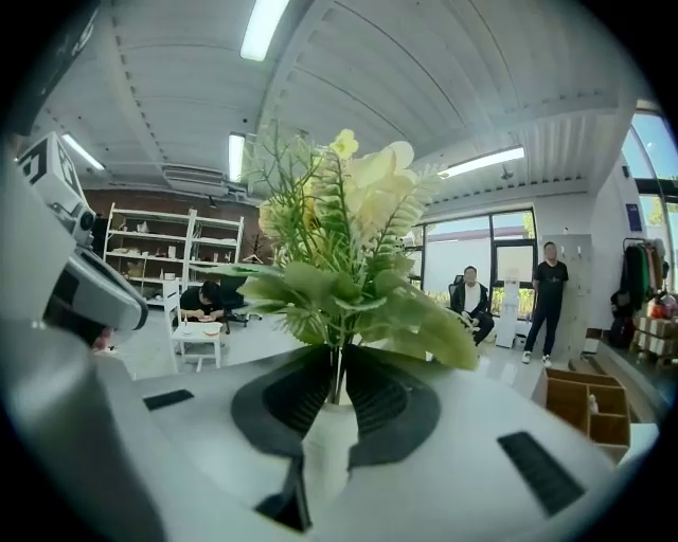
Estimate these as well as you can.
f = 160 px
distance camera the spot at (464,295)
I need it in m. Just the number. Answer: 2.026
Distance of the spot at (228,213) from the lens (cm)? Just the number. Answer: 311.4
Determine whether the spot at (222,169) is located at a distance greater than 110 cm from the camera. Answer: yes
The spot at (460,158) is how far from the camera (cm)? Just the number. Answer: 172.9
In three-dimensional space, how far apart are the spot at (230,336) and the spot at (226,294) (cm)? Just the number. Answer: 73.2
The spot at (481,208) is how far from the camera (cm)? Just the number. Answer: 244.4
